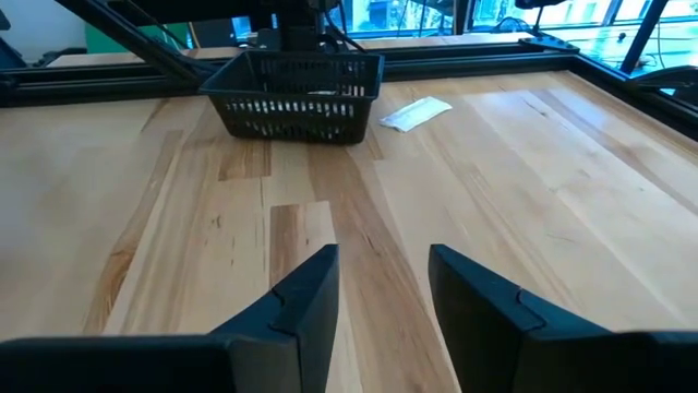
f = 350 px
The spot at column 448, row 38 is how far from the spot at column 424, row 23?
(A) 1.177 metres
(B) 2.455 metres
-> (B)
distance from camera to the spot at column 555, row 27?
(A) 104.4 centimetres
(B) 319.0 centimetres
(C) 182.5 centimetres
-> (B)
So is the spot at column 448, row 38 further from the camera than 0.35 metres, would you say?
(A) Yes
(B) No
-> (A)
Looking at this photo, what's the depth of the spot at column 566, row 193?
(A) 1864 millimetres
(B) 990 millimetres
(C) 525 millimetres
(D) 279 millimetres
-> (D)
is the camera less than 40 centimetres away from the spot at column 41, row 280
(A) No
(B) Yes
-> (B)
